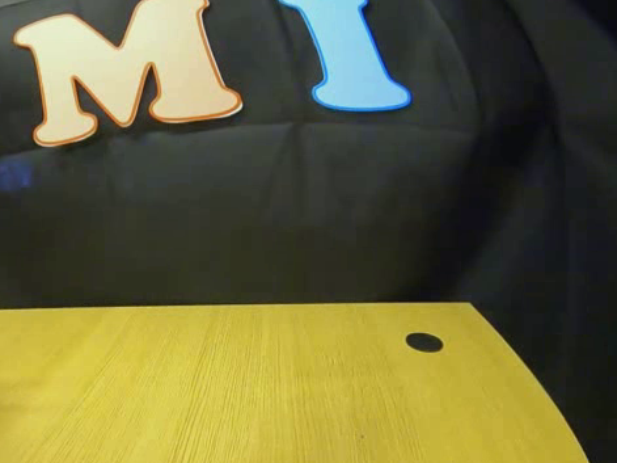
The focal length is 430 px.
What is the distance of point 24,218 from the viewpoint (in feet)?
2.112

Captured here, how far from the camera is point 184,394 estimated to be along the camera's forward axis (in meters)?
0.436

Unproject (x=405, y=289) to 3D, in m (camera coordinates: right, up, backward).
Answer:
(0.173, -0.098, -0.752)

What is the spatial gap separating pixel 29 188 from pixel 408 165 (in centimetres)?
63.3

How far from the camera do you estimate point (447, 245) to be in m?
0.747

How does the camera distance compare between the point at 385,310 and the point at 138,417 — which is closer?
the point at 138,417

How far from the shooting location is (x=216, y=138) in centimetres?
66.2

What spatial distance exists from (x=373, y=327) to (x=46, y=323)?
543mm

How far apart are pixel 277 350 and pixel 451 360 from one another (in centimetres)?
25.1

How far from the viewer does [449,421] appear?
0.423 meters

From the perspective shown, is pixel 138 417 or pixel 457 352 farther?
pixel 457 352

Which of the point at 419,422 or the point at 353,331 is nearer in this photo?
the point at 419,422

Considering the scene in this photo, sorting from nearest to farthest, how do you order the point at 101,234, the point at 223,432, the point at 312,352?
the point at 223,432, the point at 312,352, the point at 101,234

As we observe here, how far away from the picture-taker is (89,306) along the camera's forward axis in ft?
2.253

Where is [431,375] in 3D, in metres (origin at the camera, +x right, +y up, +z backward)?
(0.170, -0.183, -0.518)

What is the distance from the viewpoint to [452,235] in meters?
0.745

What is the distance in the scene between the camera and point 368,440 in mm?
382

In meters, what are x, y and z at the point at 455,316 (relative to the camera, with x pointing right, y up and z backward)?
(0.263, -0.136, -0.717)

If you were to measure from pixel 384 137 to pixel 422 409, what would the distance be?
452 millimetres

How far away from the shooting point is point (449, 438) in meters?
0.392

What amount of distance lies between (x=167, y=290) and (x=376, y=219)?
38.1 centimetres

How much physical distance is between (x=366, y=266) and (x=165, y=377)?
398 mm

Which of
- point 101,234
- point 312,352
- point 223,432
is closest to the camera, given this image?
point 223,432
